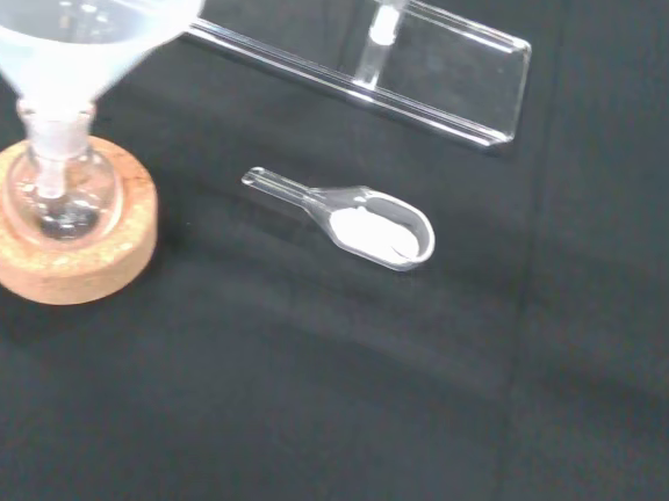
Input: Which one is closer to the lens, the surface at (338, 428) or the weighing funnel at (354, 217), in this image? Tell me briefly.
Output: Should be the surface at (338, 428).
Input: Which one is closer to the lens, the surface at (325, 93) or the surface at (91, 290), in this image? Tell me briefly.
Output: Should be the surface at (91, 290).
Input: Which one is closer to the lens, the surface at (295, 187) or the surface at (149, 449), in this image? Tell me briefly.
Output: Should be the surface at (149, 449).
Input: Give me the depth of the surface at (177, 285). Answer in a sentence.
Output: The depth is 35 cm.
Input: i need the depth for the surface at (215, 289)
Tell me briefly.
Output: About 35 cm.
Input: How far do you reckon the surface at (149, 449) is from the surface at (295, 187)? Answer in a sentence.
Output: My estimate is 16 cm.
